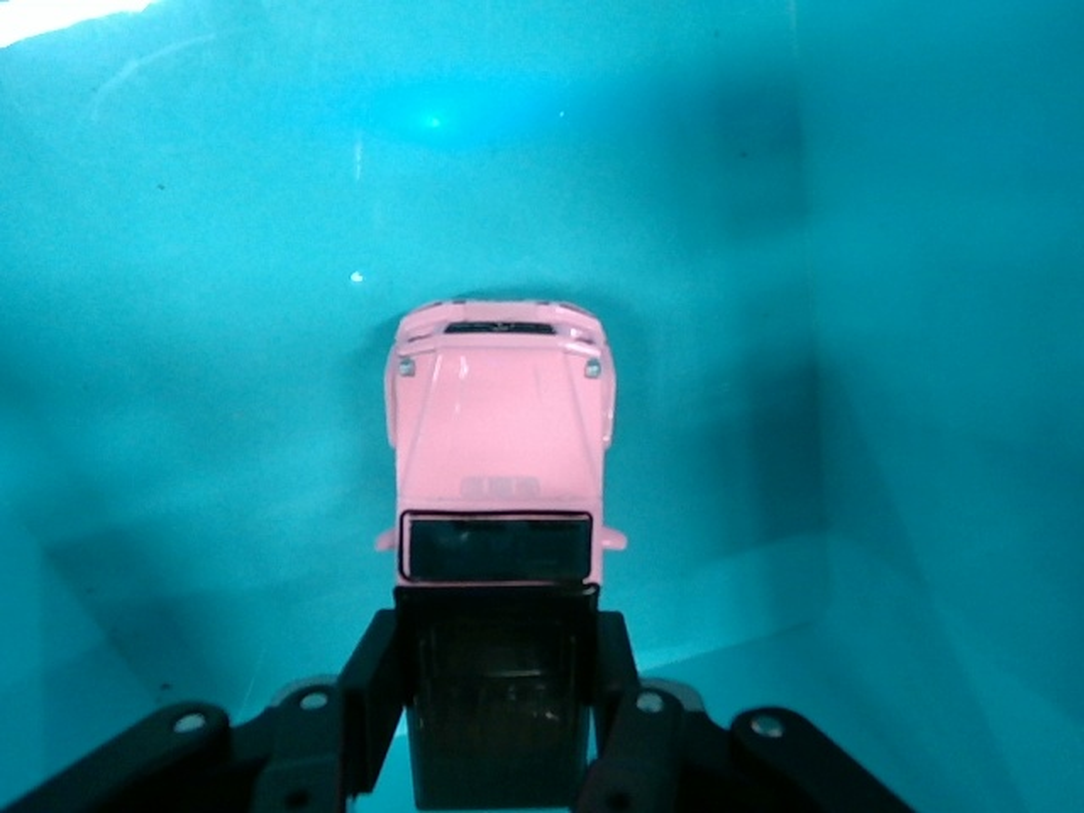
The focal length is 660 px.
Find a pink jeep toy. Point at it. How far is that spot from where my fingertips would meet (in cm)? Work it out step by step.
Where the fingertips would meet: pixel (502, 647), depth ≈ 16.4 cm
Pink jeep toy: pixel (498, 388), depth ≈ 14.8 cm
Forward = object depth − fingertip depth = 14.8 − 16.4 = -1.6 cm
Right of the fingertips ≈ 0.0 cm
Down from the fingertips ≈ -6.4 cm
Straight-line distance = √(forward² + right² + down²) = √((-1.6)² + 0.0² + (-6.4)²) = 6.6 cm
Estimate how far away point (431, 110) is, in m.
0.14
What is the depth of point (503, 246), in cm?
15.4
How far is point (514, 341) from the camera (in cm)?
14.9
